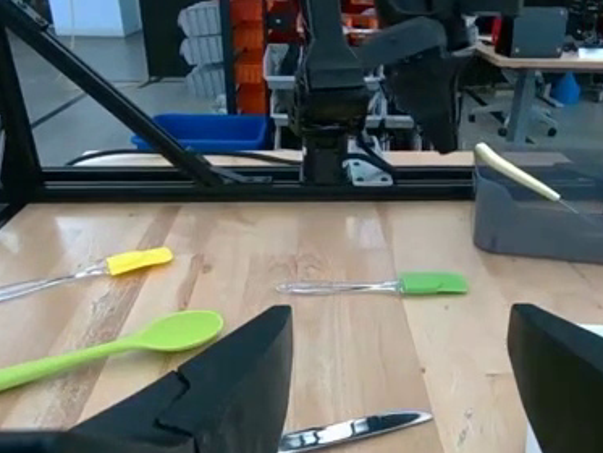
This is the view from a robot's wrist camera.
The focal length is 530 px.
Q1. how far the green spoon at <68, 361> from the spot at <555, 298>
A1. 40.4 cm.

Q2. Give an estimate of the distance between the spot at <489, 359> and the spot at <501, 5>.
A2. 26.3 cm.

